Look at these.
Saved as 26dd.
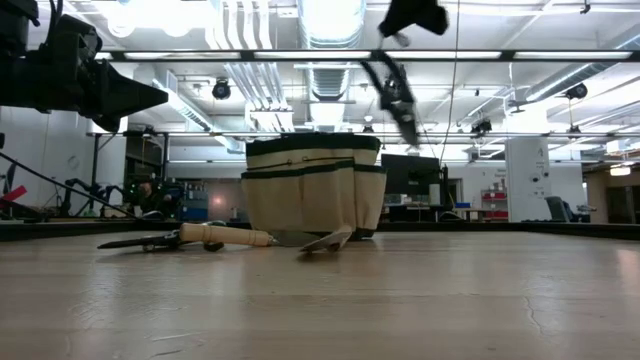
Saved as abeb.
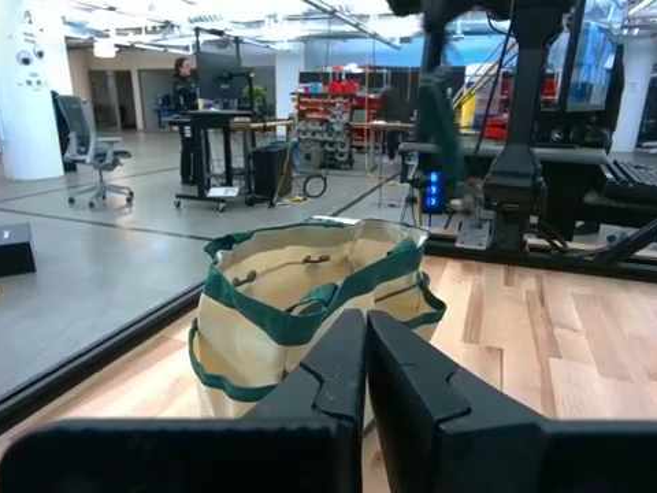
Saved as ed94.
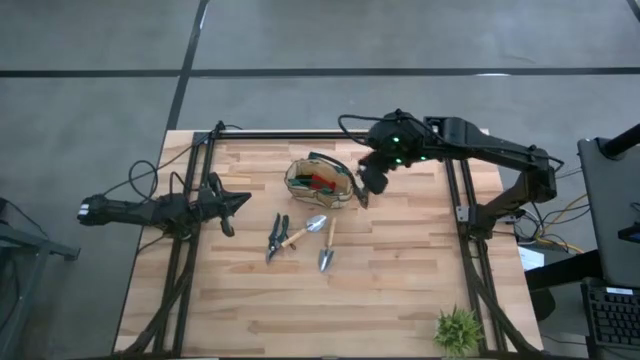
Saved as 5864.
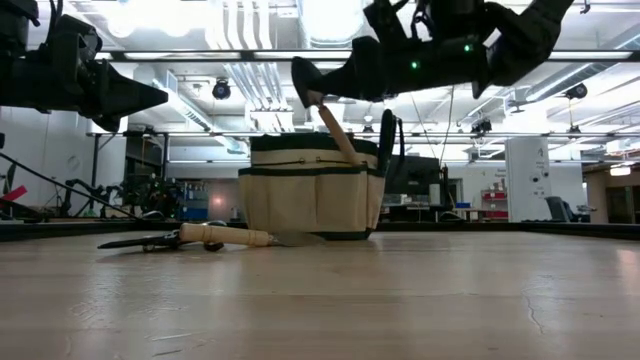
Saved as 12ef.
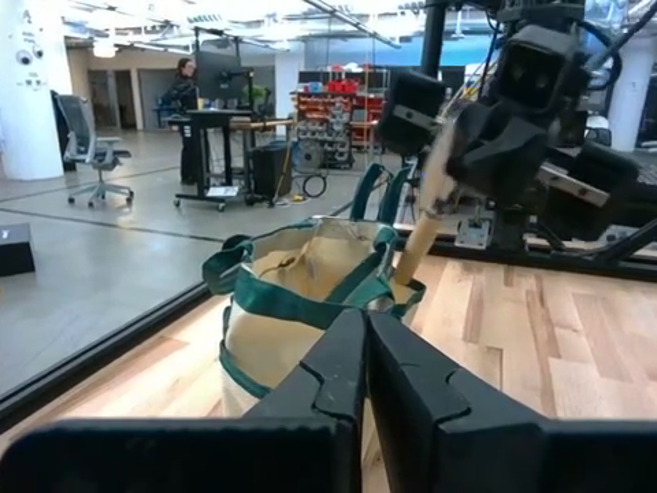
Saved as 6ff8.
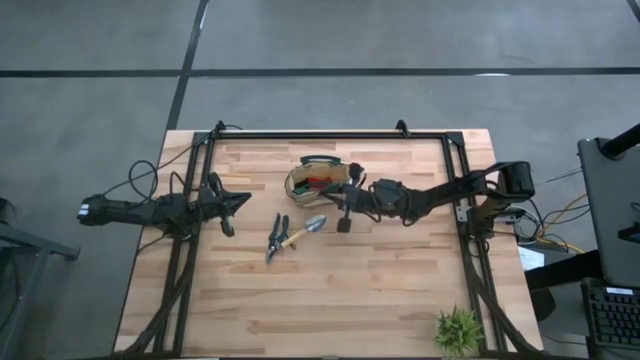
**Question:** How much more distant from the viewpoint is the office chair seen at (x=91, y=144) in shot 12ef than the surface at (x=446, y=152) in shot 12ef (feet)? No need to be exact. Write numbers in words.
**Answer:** eleven feet

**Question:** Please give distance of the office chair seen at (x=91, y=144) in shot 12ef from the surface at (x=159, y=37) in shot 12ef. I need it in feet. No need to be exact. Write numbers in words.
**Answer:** six feet

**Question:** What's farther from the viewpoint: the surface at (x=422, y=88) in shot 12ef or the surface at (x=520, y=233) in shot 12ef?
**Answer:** the surface at (x=520, y=233) in shot 12ef

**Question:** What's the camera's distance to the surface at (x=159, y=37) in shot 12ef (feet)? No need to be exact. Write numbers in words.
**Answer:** sixteen feet

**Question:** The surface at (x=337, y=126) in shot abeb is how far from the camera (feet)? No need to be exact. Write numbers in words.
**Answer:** fourteen feet

